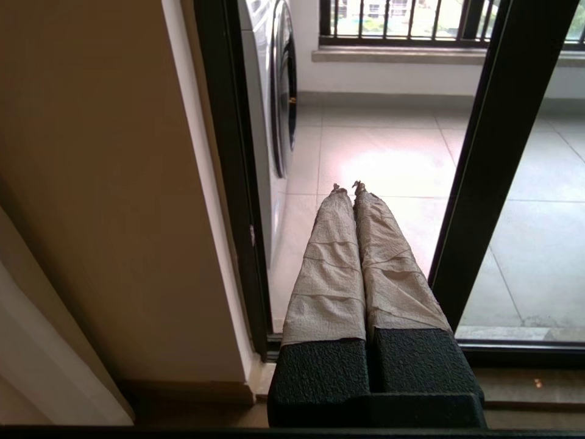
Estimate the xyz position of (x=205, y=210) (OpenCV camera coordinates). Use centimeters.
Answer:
(-11.0, -1.2, 51.8)

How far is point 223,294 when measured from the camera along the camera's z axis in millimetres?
641

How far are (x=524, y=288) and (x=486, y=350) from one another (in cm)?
33.2

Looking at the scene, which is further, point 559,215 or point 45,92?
point 559,215

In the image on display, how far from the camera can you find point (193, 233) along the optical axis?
54.4cm

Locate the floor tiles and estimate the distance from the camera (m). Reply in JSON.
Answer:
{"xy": [384, 164], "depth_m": 1.581}

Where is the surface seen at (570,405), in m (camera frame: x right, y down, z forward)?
(0.636, 0.425, 0.849)

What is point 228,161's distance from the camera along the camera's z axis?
560 millimetres

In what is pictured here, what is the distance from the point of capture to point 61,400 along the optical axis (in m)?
0.56

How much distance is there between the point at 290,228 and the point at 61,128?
980mm

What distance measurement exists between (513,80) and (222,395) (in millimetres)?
817

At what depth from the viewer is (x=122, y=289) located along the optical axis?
611mm

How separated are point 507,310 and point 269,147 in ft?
2.64

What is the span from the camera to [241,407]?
2.930ft

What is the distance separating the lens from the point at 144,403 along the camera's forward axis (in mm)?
899

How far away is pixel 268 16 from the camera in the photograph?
782 millimetres

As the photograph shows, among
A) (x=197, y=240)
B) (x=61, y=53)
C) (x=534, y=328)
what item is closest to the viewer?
(x=61, y=53)

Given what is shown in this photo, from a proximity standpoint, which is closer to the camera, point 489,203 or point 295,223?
point 489,203
